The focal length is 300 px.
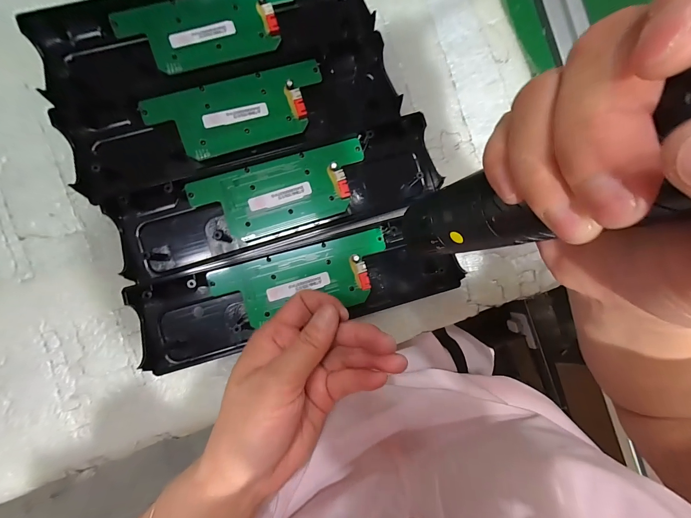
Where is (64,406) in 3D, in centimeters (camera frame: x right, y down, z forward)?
(-20.3, 10.6, 21.8)

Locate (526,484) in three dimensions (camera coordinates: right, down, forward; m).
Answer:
(0.074, 0.092, 0.123)

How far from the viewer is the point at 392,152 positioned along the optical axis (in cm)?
25.3

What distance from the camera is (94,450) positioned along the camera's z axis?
226 millimetres

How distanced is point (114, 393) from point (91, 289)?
0.259 ft

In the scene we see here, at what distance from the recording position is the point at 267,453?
157 mm

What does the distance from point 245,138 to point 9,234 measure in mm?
186

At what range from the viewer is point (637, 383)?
0.186m

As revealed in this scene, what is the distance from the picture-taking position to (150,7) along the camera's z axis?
0.752ft

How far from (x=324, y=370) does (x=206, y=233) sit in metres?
0.137

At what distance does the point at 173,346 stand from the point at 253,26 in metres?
0.254

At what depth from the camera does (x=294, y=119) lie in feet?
0.784

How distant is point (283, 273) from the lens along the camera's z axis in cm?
23.5

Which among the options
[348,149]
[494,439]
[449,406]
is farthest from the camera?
[348,149]

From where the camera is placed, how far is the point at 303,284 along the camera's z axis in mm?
234

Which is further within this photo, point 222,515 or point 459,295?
point 459,295

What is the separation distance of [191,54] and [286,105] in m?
0.080

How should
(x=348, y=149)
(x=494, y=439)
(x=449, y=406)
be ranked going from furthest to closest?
(x=348, y=149), (x=449, y=406), (x=494, y=439)

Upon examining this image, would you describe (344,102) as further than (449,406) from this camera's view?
Yes

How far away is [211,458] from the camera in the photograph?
6.33 inches

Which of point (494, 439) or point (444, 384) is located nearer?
point (494, 439)

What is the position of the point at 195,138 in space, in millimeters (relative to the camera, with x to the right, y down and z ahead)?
(-113, -92, 229)
